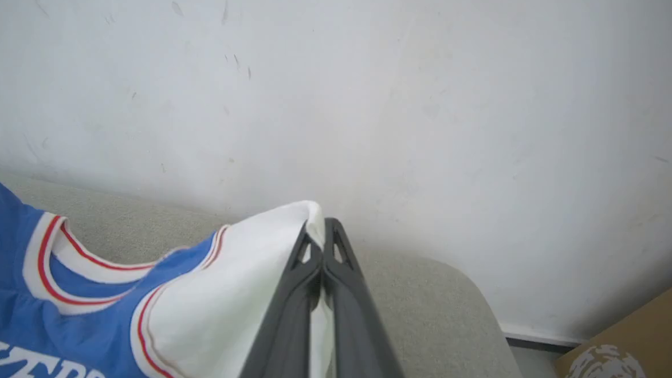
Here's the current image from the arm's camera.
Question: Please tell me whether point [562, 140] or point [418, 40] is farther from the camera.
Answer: point [562, 140]

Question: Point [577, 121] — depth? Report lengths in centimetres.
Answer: 40.2

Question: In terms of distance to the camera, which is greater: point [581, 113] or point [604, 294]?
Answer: point [604, 294]

